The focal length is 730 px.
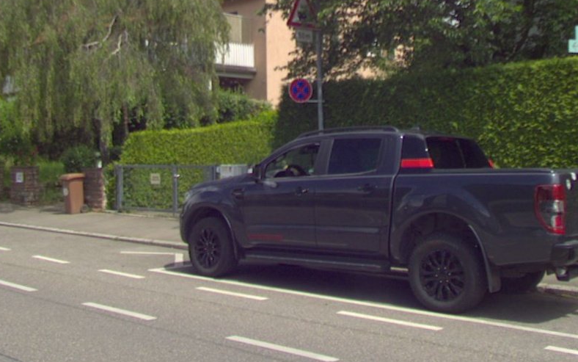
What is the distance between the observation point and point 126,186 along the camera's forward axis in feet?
56.4

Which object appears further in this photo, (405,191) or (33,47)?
(33,47)

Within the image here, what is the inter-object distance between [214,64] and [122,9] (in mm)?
3363

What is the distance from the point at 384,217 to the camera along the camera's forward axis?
7.67 metres

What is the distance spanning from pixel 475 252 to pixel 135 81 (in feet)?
39.3

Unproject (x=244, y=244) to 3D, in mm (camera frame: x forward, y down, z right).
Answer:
(8863, 735, -543)

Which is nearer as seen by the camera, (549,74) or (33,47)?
(549,74)

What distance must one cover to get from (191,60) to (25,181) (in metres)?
5.96

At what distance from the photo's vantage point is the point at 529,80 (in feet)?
35.5

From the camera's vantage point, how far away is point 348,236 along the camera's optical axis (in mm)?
7939

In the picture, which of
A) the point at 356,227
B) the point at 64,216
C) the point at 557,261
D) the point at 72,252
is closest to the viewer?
the point at 557,261

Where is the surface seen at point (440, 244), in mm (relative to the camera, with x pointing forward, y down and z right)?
(7273, 587, 1456)

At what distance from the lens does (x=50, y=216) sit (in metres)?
17.2

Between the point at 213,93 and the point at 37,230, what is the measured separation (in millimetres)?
7906

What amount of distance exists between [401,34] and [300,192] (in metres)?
4.50

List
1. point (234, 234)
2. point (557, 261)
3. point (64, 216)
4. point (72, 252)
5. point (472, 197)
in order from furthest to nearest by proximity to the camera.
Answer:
point (64, 216)
point (72, 252)
point (234, 234)
point (472, 197)
point (557, 261)

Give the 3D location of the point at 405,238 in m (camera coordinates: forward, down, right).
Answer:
(7.52, 0.55, 1.16)

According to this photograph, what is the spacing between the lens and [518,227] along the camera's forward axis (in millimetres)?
6828

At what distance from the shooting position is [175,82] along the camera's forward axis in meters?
19.5

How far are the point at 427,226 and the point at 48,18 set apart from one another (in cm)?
1293

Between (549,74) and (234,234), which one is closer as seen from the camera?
(234,234)

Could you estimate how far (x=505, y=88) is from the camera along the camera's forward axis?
434 inches

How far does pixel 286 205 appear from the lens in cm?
843
